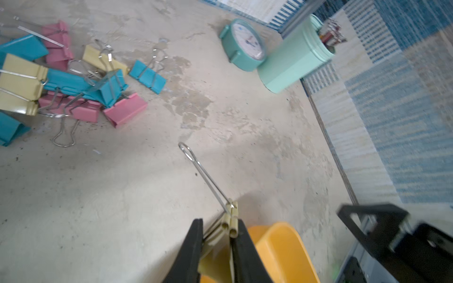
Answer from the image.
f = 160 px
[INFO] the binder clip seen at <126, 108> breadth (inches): 1
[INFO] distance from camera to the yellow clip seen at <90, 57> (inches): 9
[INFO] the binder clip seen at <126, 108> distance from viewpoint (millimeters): 214
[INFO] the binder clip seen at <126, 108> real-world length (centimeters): 5
